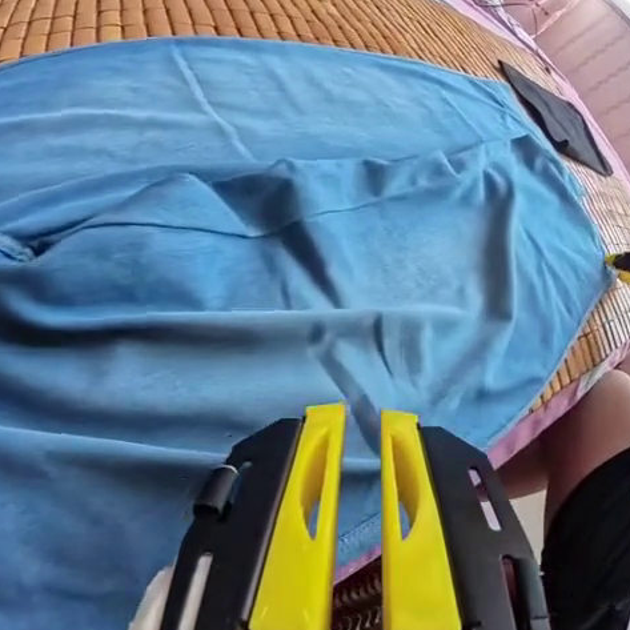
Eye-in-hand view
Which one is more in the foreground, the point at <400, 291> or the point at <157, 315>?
the point at <157, 315>
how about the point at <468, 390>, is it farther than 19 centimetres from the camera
yes
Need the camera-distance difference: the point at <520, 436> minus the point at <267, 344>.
10.4 centimetres
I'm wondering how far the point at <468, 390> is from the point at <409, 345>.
5.9 centimetres
